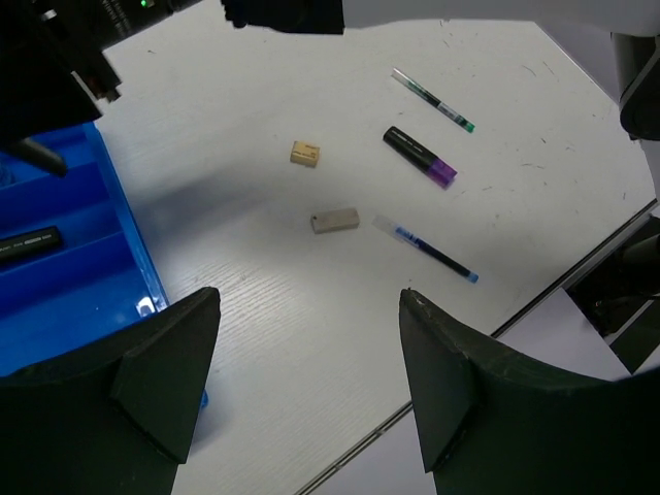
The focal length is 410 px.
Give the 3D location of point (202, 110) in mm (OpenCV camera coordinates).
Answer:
(-148, -174, 498)

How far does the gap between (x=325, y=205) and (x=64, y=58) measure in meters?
0.295

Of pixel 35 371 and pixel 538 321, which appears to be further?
pixel 538 321

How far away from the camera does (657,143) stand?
0.283 metres

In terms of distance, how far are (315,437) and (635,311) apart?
42.9cm

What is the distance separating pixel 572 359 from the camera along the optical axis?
46.3 centimetres

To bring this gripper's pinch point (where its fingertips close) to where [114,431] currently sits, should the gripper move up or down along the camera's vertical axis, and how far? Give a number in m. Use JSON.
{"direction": "down", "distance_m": 0.018}

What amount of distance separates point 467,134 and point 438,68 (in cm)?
11.9

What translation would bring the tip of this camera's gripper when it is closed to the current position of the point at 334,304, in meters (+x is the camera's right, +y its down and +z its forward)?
(0.019, 0.041, 0.290)

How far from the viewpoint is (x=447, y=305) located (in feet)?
1.517

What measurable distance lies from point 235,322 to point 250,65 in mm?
343

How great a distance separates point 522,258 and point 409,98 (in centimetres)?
26.4

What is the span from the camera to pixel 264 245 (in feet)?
1.473

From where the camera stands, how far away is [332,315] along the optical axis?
0.435 meters

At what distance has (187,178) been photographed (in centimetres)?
46.2

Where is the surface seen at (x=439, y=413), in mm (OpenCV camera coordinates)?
(28, 39, 96)

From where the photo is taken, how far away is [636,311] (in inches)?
19.89

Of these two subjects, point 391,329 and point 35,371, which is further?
point 391,329

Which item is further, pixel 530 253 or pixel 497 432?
pixel 530 253

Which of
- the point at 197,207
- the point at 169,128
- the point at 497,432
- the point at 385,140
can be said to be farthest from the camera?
the point at 385,140

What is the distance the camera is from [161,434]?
9.8cm

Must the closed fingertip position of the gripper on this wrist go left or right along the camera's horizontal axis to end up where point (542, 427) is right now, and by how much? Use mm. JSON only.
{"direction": "right", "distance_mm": 34}

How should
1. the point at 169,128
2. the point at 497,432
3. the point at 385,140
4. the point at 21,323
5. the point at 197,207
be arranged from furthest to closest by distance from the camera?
the point at 385,140
the point at 169,128
the point at 197,207
the point at 21,323
the point at 497,432

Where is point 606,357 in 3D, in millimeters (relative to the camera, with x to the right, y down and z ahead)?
(336, 125, 473)

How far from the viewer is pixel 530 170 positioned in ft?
1.828

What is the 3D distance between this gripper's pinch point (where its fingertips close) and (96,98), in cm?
23.0

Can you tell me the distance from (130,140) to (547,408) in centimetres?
50.8
